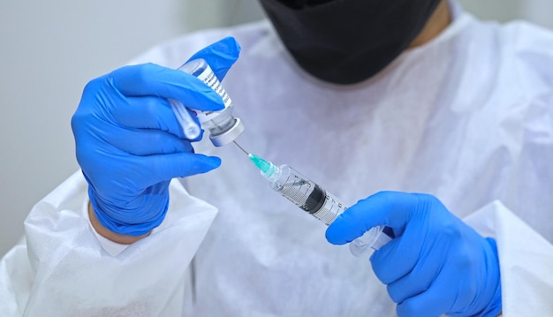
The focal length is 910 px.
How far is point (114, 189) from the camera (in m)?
0.521
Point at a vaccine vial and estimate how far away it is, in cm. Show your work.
Position in the image: (219, 118)
Opposite edges: (196, 59), (230, 142)
Span in the image = √((230 - 196)² + (142 - 59)²) = 90 px
Physical span ≈ 5.0 cm
Distance = focal length × physical span / span in the image = 910 × 5.0 / 90 = 50.6 cm
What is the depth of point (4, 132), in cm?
67.8
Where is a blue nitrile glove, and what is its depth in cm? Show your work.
Position in the image: (142, 137)
Opposite edges: (98, 220), (225, 38)
Span in the image = √((225 - 98)² + (220 - 38)²) = 222 px
Physical span ≈ 12.7 cm
Distance = focal length × physical span / span in the image = 910 × 12.7 / 222 = 52.1 cm
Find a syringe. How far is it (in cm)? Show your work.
Position in the image: (316, 200)
Opposite edges: (235, 142), (382, 245)
Span in the image = √((382 - 235)² + (245 - 142)²) = 179 px
Physical span ≈ 10.9 cm
Distance = focal length × physical span / span in the image = 910 × 10.9 / 179 = 55.4 cm
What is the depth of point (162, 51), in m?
0.714
